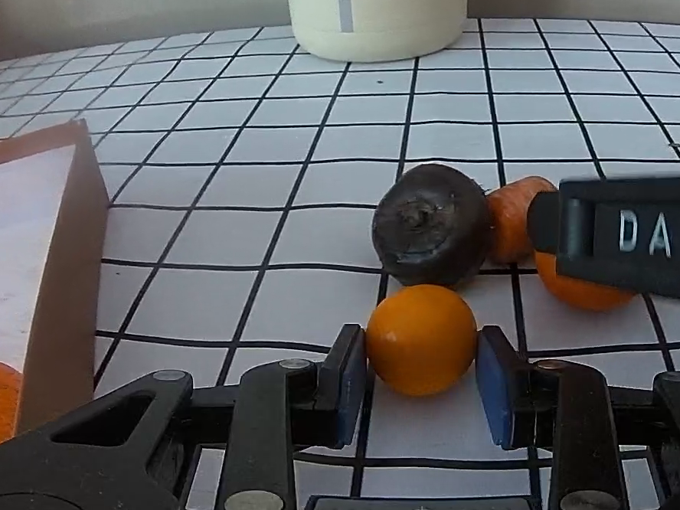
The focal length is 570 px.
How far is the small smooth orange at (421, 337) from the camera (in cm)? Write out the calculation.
Actual size ~ 3.0 cm
Endpoints: (415, 285), (430, 397)
Size in the image = sqrt((430 - 415)**2 + (397 - 285)**2) = 113 px
Depth = focal length * actual size / size in the image = 570 * 3.0 / 113 = 15.1 cm
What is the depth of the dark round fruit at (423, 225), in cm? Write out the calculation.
Actual size ~ 4.2 cm
Endpoints: (371, 225), (492, 225)
Size in the image = 492 - 371 = 121 px
Depth = focal length * actual size / size in the image = 570 * 4.2 / 121 = 19.8 cm
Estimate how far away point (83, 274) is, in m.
0.184
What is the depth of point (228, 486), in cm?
6.4
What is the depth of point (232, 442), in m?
0.074
